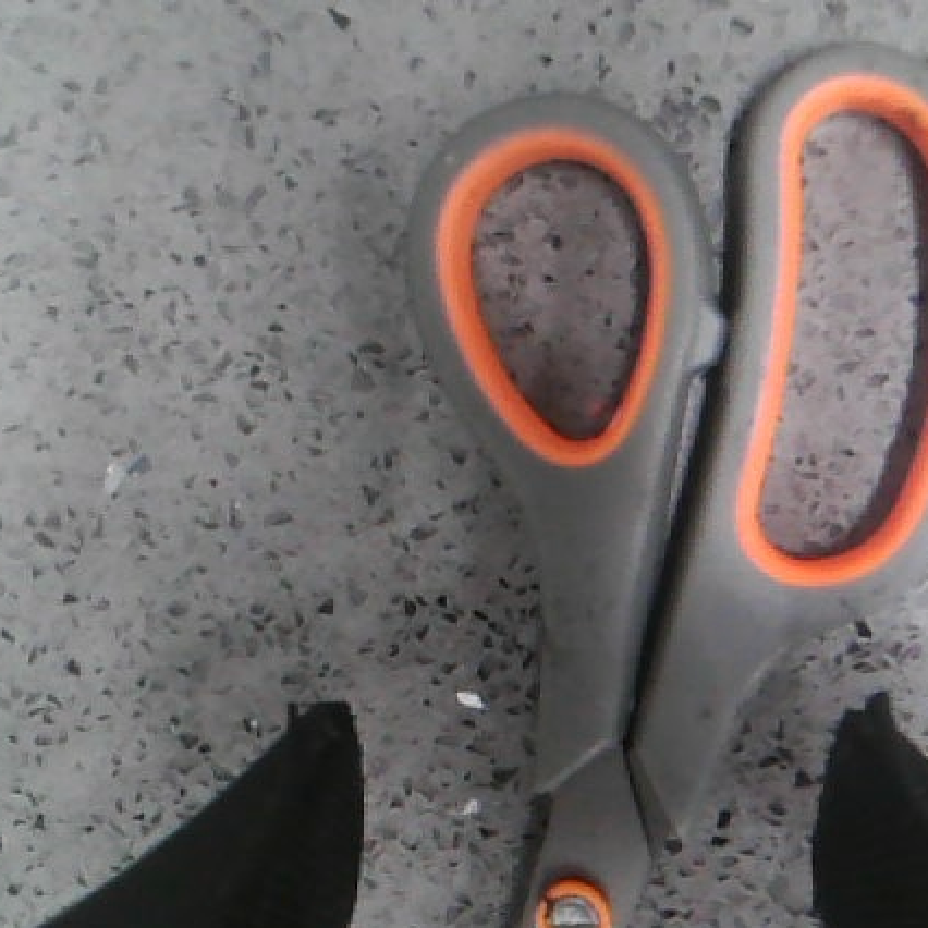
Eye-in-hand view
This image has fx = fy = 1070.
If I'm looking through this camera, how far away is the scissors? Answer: 14.4 cm
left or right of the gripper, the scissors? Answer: right
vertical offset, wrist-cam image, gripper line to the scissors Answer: 0.6 cm up
